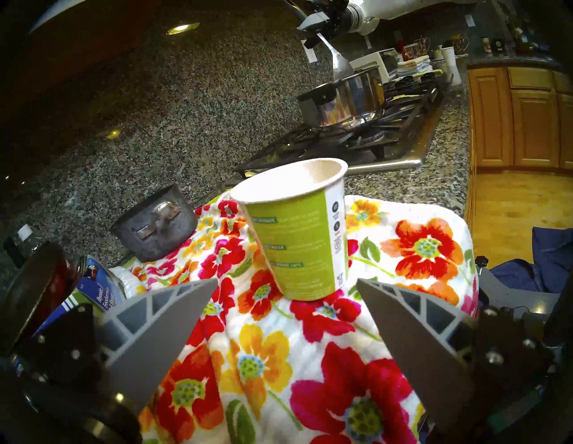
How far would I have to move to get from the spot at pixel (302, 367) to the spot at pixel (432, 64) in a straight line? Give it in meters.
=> 1.746 m
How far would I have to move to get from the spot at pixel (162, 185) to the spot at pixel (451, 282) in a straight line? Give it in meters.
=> 0.638 m
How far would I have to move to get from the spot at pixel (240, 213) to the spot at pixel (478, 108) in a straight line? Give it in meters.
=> 1.811 m
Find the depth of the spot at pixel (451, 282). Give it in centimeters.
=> 14.6 cm
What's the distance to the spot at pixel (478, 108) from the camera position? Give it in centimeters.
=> 122.2 cm
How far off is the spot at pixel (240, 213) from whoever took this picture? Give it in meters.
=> 0.392 m
